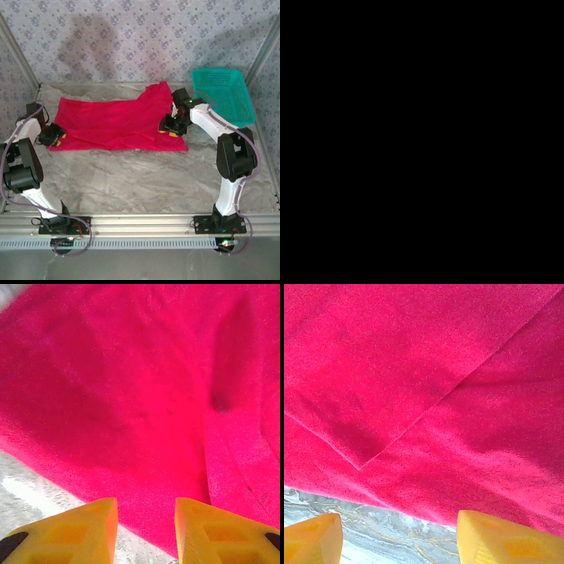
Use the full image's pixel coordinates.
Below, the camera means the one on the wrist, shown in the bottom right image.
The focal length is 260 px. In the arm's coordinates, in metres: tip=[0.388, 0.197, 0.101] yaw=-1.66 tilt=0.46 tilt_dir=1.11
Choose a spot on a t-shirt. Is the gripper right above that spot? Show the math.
T-shirt: pixel (416, 364)
Spot straight below the gripper: (451, 450)
Gap right in the picture ≈ -0.021 m
Gap up in the picture ≈ 0.051 m
Picture right, in the arm's axes = (cos(yaw), sin(yaw)) = (cos(-1.66), sin(-1.66)) = (-0.089, -0.996)
Picture up, in the arm's axes = (-sin(yaw), cos(yaw)) = (0.996, -0.089)
Move = gap right × picture right + gap up × picture up = -0.021 × (-0.089, -0.996) + 0.051 × (0.996, -0.089) = (0.053, 0.016) m
Target = tip + move = (0.388, 0.197) + (0.053, 0.016) = (0.441, 0.213) m
Distance to move = √(0.053² + 0.016²) = 0.055 m
Lined up (within 0.02 m)? 0.055 ≥ 0.02, so no
